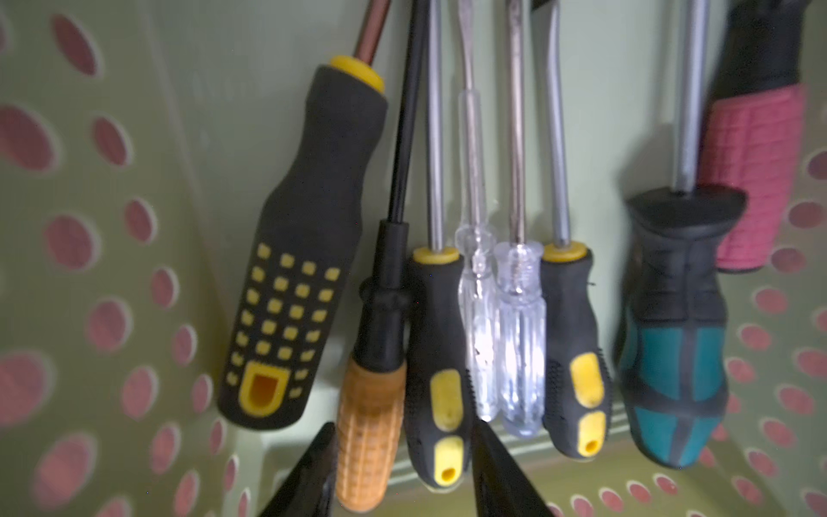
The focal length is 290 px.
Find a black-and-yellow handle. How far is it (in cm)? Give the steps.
Position in the image: (441, 403)
Edges: (436, 490), (443, 250)
Size in pixels = sqrt((443 - 436)^2 + (490 - 250)^2) = 240 px
True size ≈ 7.8 cm
Distance from the camera = focal length * true size / size in pixels = 290 * 7.8 / 240 = 9.4 cm
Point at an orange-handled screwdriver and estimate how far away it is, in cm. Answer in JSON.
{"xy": [367, 429], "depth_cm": 9.2}
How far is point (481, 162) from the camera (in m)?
0.092
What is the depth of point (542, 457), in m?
0.143
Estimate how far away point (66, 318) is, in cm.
4.8
